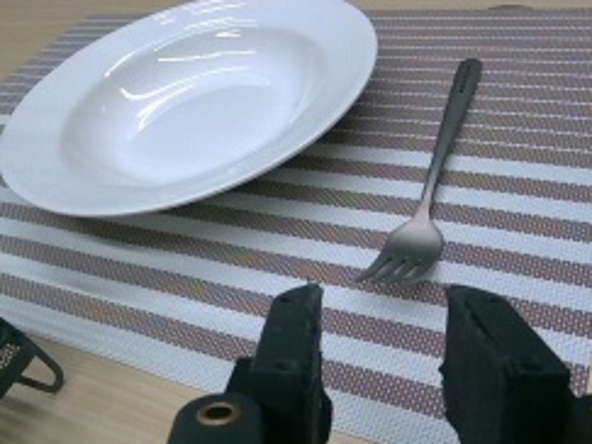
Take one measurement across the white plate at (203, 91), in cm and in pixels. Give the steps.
Real size ≈ 20.3 cm
Edges: (3, 176), (372, 28)
Size in pixels = √((372 − 3)² + (176 − 28)²) = 398 px
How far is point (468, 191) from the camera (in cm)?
24.2
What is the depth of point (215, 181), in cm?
22.6
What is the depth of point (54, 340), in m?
0.233
